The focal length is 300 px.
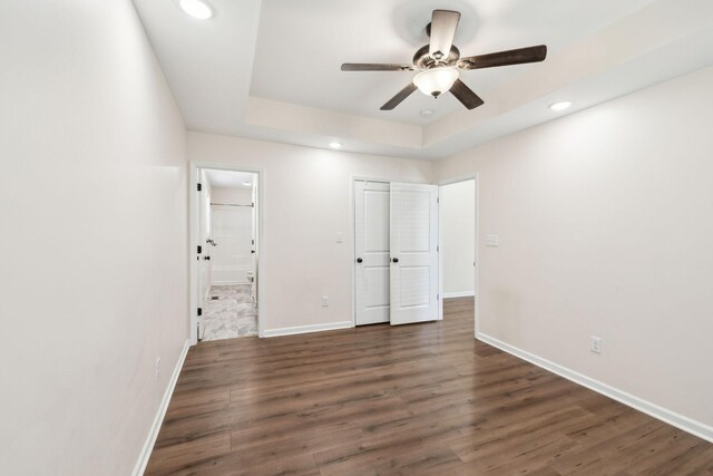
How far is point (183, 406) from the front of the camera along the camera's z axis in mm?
2289

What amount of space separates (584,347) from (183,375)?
3650 millimetres

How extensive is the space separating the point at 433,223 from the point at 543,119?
1.98m

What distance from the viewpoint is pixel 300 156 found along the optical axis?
13.0ft

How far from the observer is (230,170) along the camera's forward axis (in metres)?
3.71

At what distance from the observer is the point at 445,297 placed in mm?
6195

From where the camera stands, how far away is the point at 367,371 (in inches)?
114

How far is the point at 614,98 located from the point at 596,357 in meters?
2.18

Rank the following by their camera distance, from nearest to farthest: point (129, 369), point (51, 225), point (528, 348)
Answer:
point (51, 225) < point (129, 369) < point (528, 348)

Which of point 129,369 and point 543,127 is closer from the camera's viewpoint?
point 129,369

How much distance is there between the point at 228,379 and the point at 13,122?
2569 mm

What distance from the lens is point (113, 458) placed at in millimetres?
1269

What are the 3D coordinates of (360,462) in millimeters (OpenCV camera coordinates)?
(23, 1292, 1756)

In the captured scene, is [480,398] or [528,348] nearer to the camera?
[480,398]

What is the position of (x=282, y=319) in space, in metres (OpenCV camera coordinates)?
(-0.94, 1.04, 3.88)

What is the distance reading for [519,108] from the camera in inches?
109

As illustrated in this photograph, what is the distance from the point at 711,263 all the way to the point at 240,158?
4.26 metres

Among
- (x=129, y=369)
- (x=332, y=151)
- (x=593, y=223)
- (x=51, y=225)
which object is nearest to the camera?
(x=51, y=225)

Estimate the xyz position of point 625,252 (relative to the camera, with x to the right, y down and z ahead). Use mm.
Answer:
(2171, 117, 2455)

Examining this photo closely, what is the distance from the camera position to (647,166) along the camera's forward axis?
91.2 inches

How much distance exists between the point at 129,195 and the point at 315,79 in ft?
6.69

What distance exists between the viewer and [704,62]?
78.2 inches

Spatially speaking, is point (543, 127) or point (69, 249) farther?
point (543, 127)
